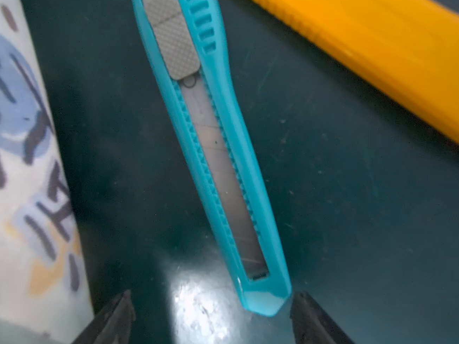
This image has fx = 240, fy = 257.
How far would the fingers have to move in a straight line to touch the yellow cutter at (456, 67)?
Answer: Looks like 12 centimetres.
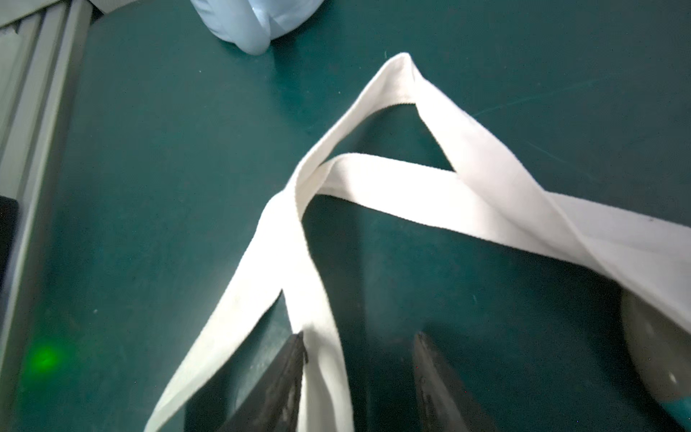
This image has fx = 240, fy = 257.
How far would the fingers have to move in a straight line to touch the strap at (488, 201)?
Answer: Looks like 9 centimetres.
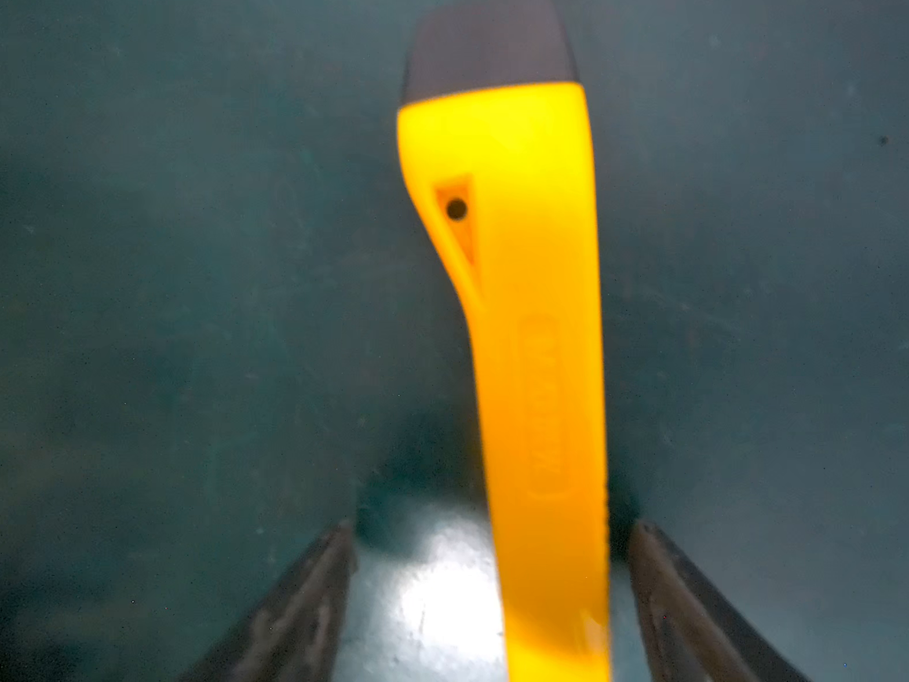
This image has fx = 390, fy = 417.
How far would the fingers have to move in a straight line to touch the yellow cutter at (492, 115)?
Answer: Looks like 9 centimetres.
